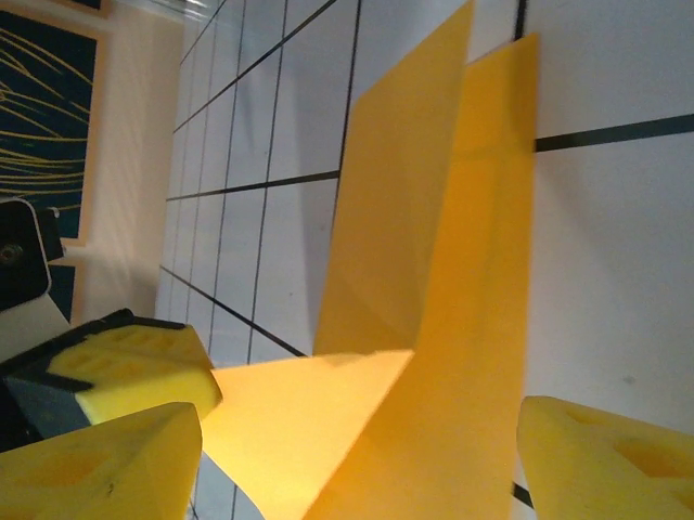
The spot at (x=166, y=358) is at a depth of 14.8 centimetres.
Looking at the spot at (x=126, y=42) and the spot at (x=291, y=26), the one further back is the spot at (x=126, y=42).
The camera's distance to the spot at (x=370, y=118) comes out to 18.3 centimetres.
The nearer to the camera, of the spot at (x=159, y=80) and the spot at (x=232, y=470), is the spot at (x=232, y=470).
In camera coordinates, the spot at (x=156, y=248) has a depth of 70.4 centimetres.
Going straight from the spot at (x=291, y=26) to the spot at (x=156, y=248) covers 51.9 centimetres.
The spot at (x=370, y=118) and the spot at (x=232, y=470) are 15.1 centimetres apart.
